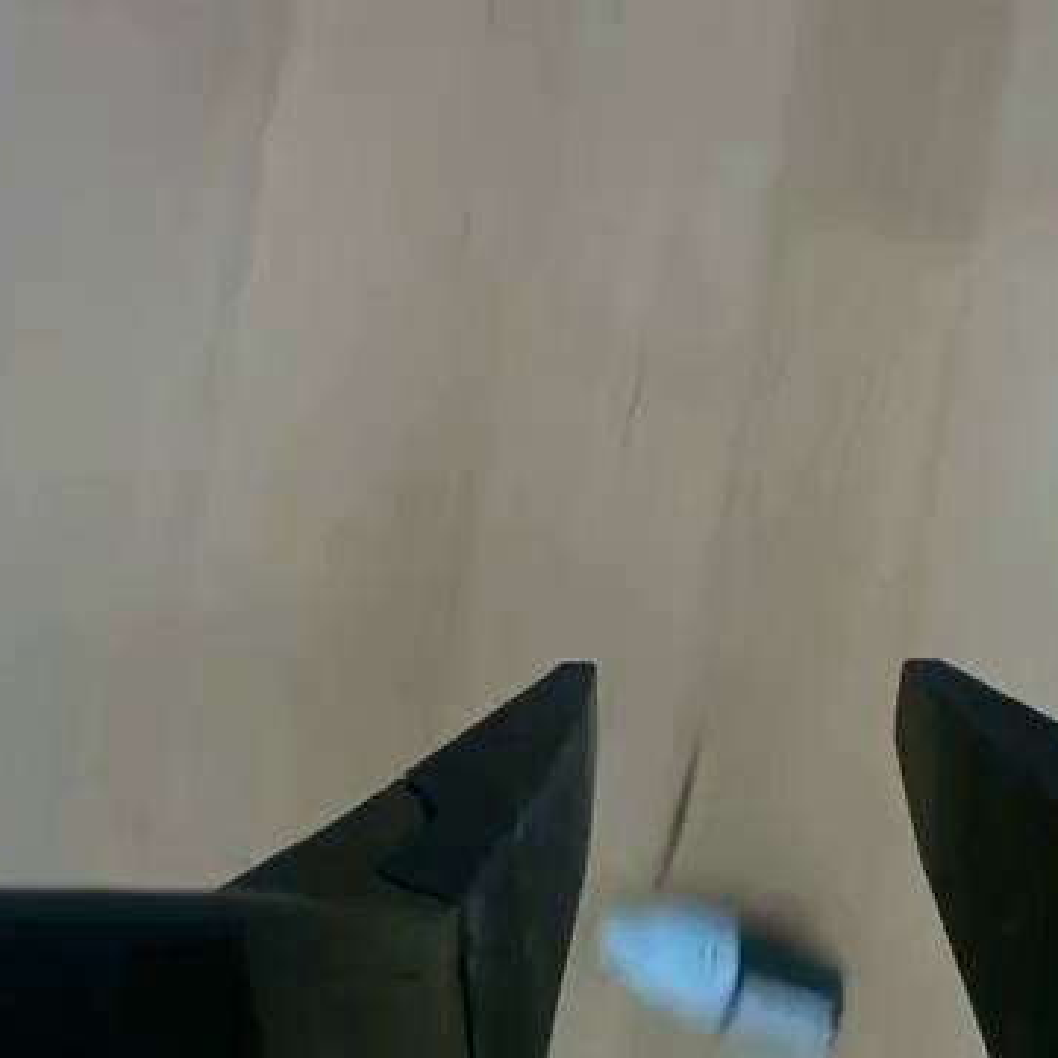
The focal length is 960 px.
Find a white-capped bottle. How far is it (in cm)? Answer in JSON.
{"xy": [700, 965], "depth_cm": 16.7}
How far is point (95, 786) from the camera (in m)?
0.157
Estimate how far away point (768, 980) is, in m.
0.169
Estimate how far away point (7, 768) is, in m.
0.154
